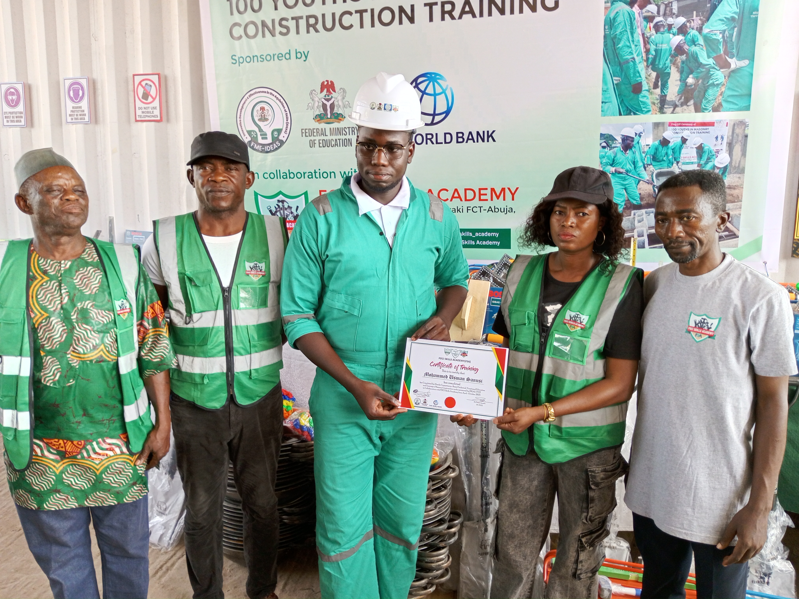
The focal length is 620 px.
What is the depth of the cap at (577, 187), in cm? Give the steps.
Edge pixels: (547, 194), (612, 199)
Actual size ≈ 18.7 cm
Size in pixels = √((612 − 547)² + (199 − 194)²) = 65 px
Depth = focal length × actual size ÷ size in pixels = 620 × 18.7 ÷ 65 = 178.4 cm
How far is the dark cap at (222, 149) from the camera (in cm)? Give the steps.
Edge pixels: (190, 147), (248, 151)
Actual size ≈ 18.3 cm
Size in pixels = √((248 − 190)² + (151 − 147)²) = 58 px
Depth = focal length × actual size ÷ size in pixels = 620 × 18.3 ÷ 58 = 195.6 cm
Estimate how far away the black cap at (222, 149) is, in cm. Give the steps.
Edge pixels: (191, 147), (248, 151)
Actual size ≈ 18.1 cm
Size in pixels = √((248 − 191)² + (151 − 147)²) = 57 px
Depth = focal length × actual size ÷ size in pixels = 620 × 18.1 ÷ 57 = 196.9 cm
